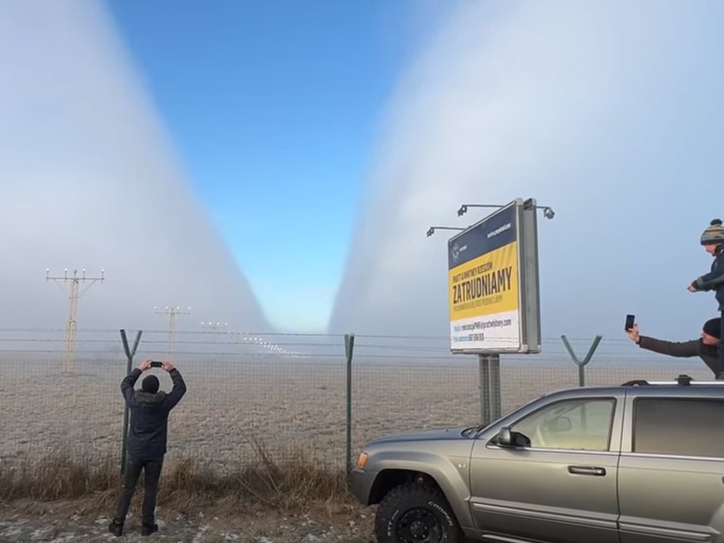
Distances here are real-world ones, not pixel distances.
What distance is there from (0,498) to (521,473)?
6192mm

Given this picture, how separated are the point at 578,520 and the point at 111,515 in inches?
202

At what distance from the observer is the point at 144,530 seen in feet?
21.0

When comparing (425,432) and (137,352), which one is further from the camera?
(137,352)

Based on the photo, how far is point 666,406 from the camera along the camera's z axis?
4826mm

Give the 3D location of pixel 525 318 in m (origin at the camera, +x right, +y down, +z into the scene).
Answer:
(1.96, 0.57, 7.49)

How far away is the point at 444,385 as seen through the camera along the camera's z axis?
1190cm

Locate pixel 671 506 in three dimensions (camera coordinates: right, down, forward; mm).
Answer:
(2169, 1648, 4402)

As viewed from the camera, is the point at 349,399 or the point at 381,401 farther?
the point at 381,401

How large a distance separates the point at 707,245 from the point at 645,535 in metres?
3.92

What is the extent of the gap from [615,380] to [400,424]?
5.01 meters

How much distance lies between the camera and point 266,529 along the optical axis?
6800 mm

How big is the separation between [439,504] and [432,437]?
1.99 feet

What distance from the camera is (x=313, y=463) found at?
781 centimetres

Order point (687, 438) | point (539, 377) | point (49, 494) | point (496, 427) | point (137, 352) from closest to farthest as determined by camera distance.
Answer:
point (687, 438) < point (496, 427) < point (49, 494) < point (137, 352) < point (539, 377)

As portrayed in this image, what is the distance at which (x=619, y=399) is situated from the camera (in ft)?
16.4

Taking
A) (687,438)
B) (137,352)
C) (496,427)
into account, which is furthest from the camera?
(137,352)

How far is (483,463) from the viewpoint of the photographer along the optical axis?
534cm

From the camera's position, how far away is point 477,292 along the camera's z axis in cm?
891

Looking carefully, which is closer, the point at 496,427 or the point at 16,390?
the point at 496,427

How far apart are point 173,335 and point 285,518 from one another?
411 cm

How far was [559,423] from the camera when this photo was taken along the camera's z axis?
17.2 feet

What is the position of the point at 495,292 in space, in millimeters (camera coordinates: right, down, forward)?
(1761, 283, 8243)
